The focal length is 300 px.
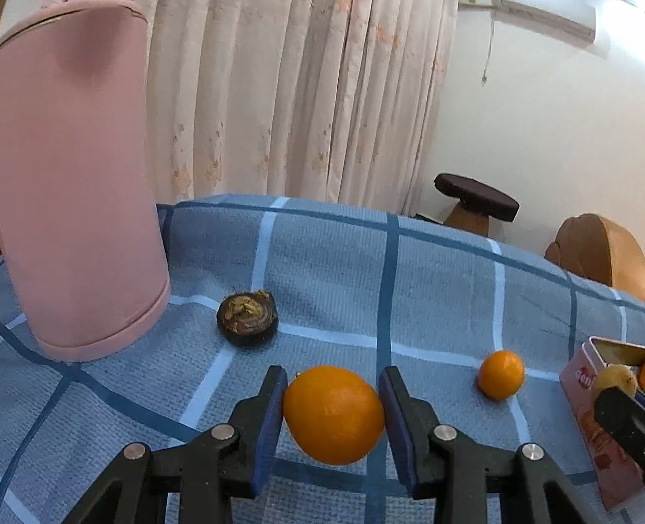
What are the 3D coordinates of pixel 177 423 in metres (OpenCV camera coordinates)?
(-0.082, 0.087, 0.136)

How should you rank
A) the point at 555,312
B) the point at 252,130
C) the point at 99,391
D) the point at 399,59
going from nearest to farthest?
the point at 99,391 → the point at 555,312 → the point at 252,130 → the point at 399,59

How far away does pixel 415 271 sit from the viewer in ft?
0.796

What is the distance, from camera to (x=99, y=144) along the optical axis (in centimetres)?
12.5

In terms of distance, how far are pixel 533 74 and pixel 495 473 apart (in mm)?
2672

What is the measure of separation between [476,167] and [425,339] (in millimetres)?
2453

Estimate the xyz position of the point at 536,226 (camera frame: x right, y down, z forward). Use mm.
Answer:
(1739, -346, 2020)

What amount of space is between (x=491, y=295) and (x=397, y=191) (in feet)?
6.624

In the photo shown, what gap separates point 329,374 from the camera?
10.5 centimetres

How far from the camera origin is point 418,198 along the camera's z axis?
2.481 metres

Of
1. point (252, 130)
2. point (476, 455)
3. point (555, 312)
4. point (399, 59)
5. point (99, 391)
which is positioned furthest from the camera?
point (399, 59)

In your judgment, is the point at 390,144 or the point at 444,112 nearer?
the point at 390,144

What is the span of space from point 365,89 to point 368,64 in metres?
0.141

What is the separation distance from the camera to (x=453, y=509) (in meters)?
0.044

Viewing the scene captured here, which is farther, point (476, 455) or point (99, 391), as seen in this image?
point (99, 391)

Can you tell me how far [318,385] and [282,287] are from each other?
0.478 feet

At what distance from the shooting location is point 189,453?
0.207 ft

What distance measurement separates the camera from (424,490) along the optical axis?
58 mm

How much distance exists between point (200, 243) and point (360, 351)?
168 millimetres

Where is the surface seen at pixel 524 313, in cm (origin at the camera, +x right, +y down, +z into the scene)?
(18.7, 4.2, 23.2)

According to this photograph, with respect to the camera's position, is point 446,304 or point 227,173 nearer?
point 446,304

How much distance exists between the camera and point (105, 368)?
15.6cm

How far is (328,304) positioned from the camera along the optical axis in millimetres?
233
